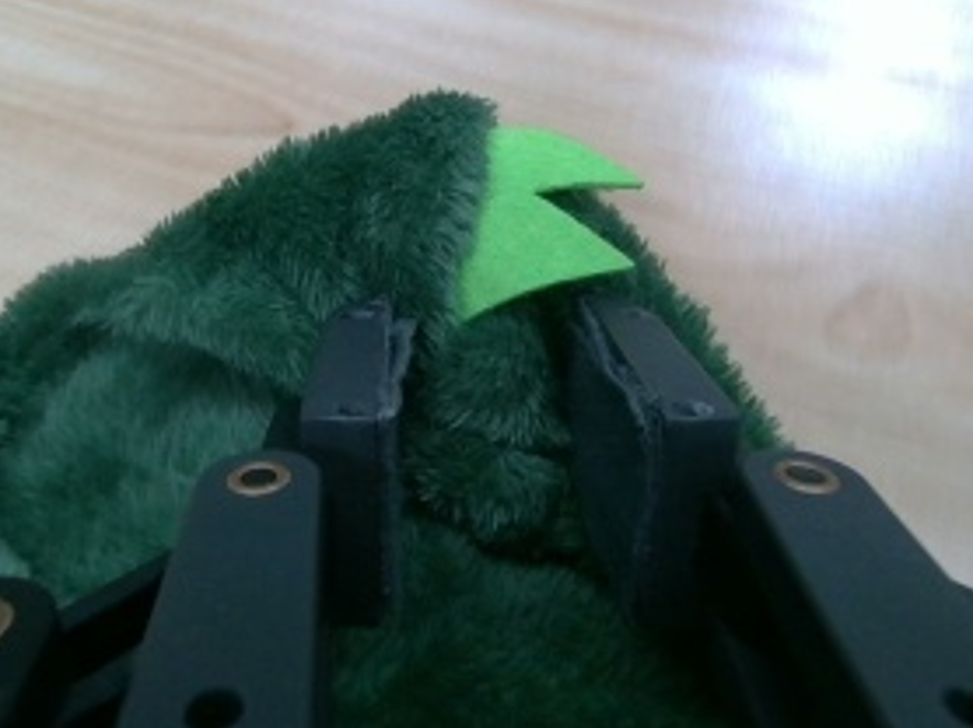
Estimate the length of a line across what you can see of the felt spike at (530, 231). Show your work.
Actual size ≈ 1.9 cm
Opposite edges: (479, 220), (623, 252)
Size in pixels = √((623 − 479)² + (252 − 220)²) = 148 px
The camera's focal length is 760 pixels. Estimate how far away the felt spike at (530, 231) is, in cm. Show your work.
Depth = focal length × actual size / size in pixels = 760 × 1.9 / 148 = 9.8 cm
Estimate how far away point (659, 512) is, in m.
0.074
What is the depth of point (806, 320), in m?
0.118
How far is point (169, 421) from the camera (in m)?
0.095
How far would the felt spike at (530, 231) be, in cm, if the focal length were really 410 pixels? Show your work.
Depth = focal length × actual size / size in pixels = 410 × 1.9 / 148 = 5.3 cm
